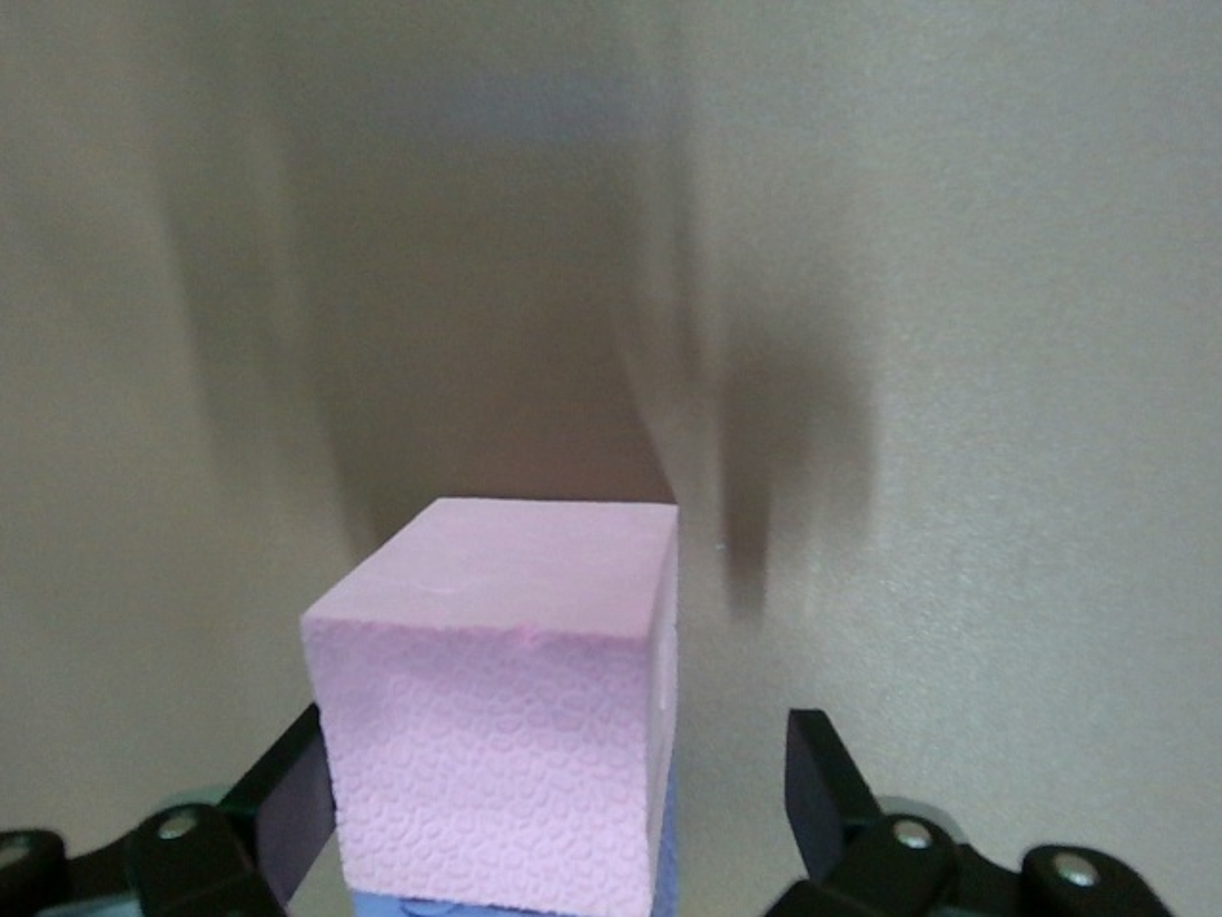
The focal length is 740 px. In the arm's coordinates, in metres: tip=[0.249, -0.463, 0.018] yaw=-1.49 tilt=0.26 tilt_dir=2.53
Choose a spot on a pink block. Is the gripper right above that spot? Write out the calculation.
Pink block: pixel (489, 660)
Spot straight below the gripper: (570, 746)
Offset right in the image ≈ -0.004 m
Offset up in the image ≈ 0.043 m
Image right, in the arm's axes = (cos(yaw), sin(yaw)) = (cos(-1.49), sin(-1.49)) = (0.081, -0.997)
Image up, in the arm's axes = (-sin(yaw), cos(yaw)) = (0.997, 0.081)
Move = offset right * image right + offset up * image up = -0.004 * (0.081, -0.997) + 0.043 * (0.997, 0.081) = (0.043, 0.007) m
New position = tip + move = (0.249, -0.463) + (0.043, 0.007) = (0.292, -0.456) m
Distance to move = sqrt(0.043^2 + 0.007^2) = 0.044 m
Lined up (within 0.02 m)? 0.044 >= 0.02, so no
